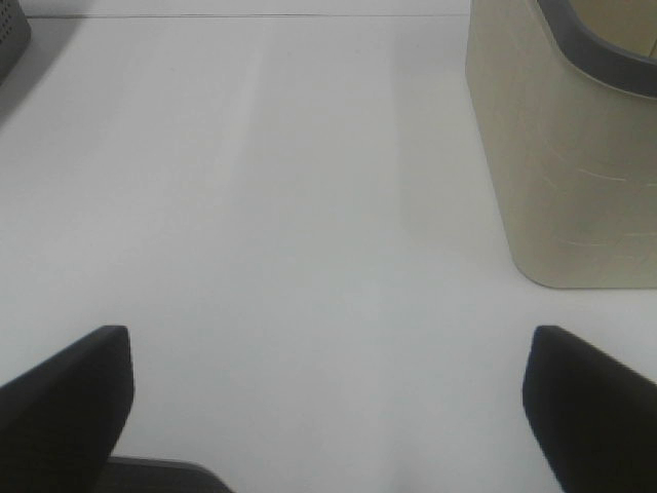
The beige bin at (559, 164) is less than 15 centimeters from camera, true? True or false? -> False.
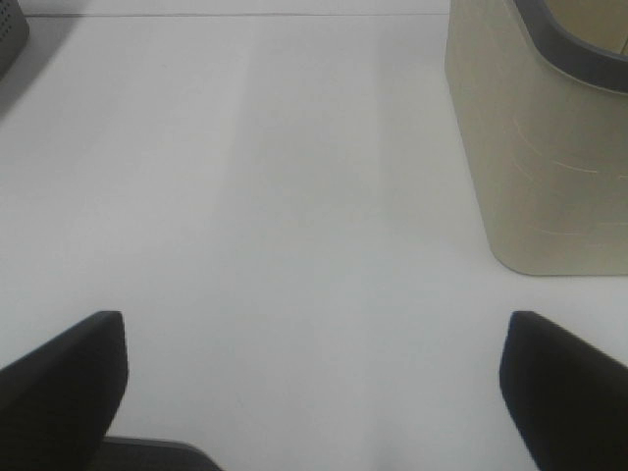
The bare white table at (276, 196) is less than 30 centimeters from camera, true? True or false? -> False.
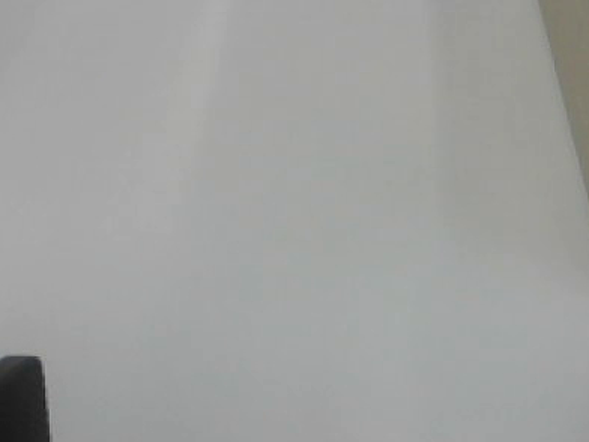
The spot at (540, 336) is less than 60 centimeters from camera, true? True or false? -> True.
